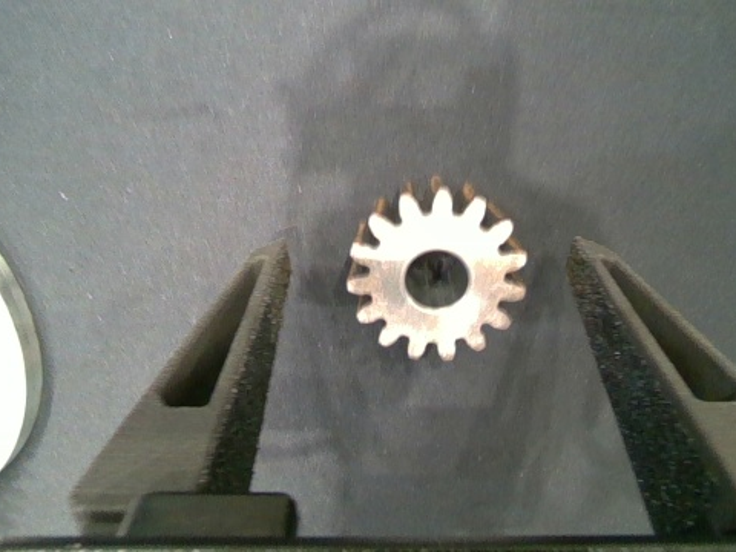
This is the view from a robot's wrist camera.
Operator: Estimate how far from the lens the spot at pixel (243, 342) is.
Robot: About 8.8 cm.
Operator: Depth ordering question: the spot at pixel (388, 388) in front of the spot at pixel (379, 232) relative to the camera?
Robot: No.
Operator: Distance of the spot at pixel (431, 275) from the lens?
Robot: About 13.5 cm.
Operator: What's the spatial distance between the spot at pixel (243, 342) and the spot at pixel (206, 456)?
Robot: About 2.4 cm.
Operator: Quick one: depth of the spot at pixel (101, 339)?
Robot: About 15.6 cm.
